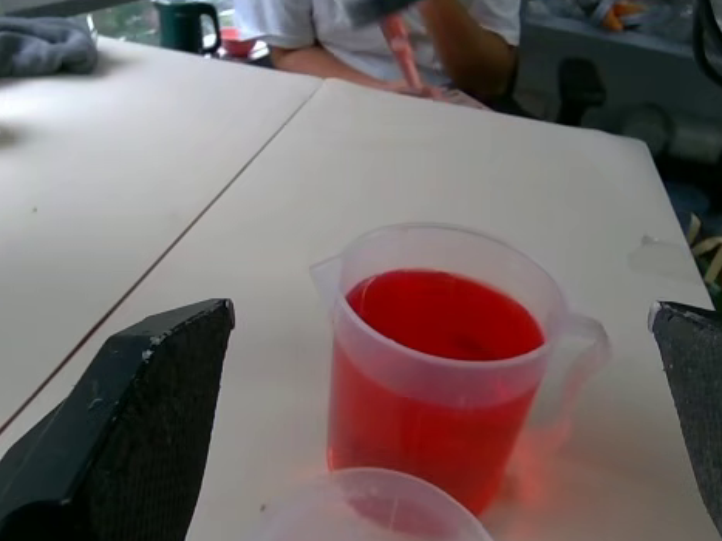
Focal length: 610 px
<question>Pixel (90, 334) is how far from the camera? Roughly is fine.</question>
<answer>It's 13 inches away.</answer>
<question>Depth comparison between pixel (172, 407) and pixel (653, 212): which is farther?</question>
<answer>It's pixel (653, 212).</answer>
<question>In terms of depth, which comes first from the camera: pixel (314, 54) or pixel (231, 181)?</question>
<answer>I'd say pixel (231, 181).</answer>
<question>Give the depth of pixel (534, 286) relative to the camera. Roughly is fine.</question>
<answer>About 10 inches from the camera.</answer>
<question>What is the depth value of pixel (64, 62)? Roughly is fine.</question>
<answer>The depth is 25 inches.</answer>
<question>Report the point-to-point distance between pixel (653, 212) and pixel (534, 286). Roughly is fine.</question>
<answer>Roughly 14 inches in a straight line.</answer>
